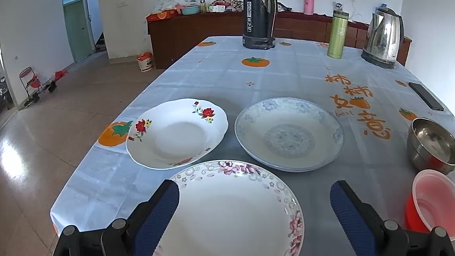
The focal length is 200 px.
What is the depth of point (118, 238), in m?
0.06
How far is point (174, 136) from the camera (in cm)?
33.1
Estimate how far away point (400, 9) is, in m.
1.93
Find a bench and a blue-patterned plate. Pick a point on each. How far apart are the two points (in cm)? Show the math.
Bench: at (284, 71), depth ≈ 56.0 cm
Blue-patterned plate: at (289, 134), depth ≈ 33.4 cm
Gap in the image plane ≈ 17.3 cm
Depth gap = 56.0 - 33.4 = 22.6 cm
Straight-line distance = √(gap in the image plane² + depth gap²) = √(17.3² + 22.6²) = 28.5 cm
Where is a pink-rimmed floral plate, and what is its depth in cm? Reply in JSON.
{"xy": [230, 231], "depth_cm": 20.3}
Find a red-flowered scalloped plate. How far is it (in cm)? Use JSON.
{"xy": [177, 133], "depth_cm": 33.6}
